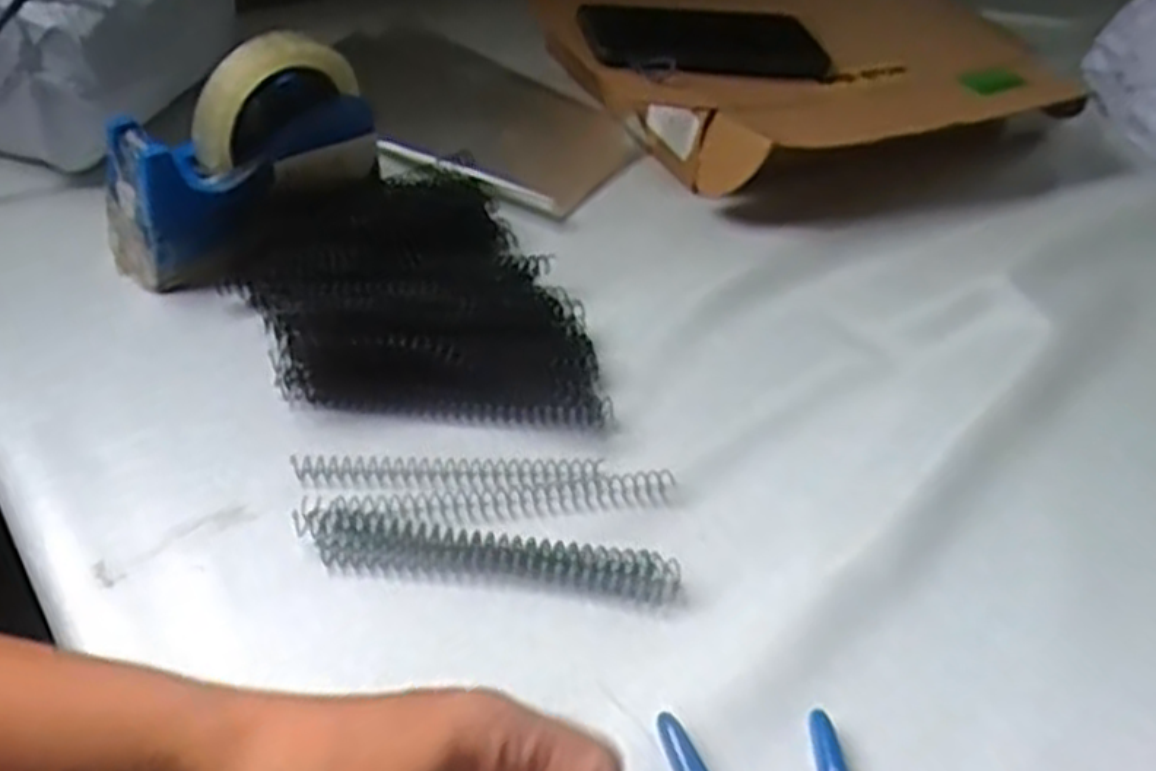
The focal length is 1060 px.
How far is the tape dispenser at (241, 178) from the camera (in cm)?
61.6
